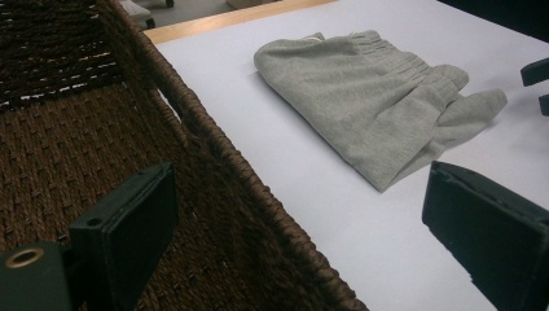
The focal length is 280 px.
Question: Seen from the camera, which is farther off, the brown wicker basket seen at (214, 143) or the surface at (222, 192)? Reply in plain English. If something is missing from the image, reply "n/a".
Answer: Depth comparison of the brown wicker basket seen at (214, 143) and the surface at (222, 192): the farther is the surface at (222, 192).

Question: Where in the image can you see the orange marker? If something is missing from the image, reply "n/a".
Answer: n/a

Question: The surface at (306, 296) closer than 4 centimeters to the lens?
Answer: no

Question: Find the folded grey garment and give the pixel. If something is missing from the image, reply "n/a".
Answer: (376, 104)

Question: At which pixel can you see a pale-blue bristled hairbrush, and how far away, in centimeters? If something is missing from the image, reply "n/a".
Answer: n/a

